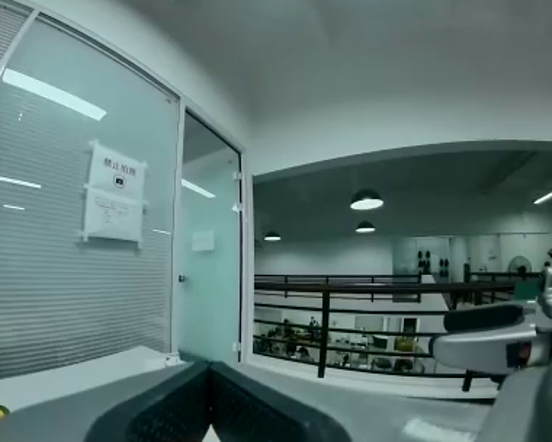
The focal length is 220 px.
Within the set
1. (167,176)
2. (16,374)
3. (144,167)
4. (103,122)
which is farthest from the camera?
(167,176)

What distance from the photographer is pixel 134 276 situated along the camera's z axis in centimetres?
89.4

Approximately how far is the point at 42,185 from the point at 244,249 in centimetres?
163.3

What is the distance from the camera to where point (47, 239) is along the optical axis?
53.3 cm

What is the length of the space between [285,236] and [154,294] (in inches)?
206.89

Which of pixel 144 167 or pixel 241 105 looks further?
pixel 241 105

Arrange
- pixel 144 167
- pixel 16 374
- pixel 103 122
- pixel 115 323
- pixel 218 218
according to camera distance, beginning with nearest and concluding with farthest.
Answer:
pixel 16 374 → pixel 115 323 → pixel 103 122 → pixel 144 167 → pixel 218 218

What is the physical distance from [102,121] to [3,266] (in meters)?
0.803

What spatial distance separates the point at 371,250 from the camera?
19.326 ft

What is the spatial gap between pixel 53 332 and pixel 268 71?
3058 millimetres

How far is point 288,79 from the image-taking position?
238.3 cm

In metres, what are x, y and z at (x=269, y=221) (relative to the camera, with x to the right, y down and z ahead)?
(-0.167, 0.017, 5.994)

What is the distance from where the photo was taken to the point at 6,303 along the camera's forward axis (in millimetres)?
342

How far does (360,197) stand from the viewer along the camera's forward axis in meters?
3.334

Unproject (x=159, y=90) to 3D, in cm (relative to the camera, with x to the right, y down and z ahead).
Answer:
(-68.9, -88.0, 120.8)

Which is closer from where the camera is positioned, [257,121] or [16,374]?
[16,374]

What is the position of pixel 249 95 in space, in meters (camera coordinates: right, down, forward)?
(-0.244, -1.485, 2.484)

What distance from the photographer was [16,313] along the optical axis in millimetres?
367

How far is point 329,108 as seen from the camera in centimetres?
218.1

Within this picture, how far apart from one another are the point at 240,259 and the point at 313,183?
3.698 m

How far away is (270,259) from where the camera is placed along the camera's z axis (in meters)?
6.428

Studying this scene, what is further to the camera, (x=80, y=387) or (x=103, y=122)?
(x=103, y=122)

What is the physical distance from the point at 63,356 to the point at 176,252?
81.1 centimetres
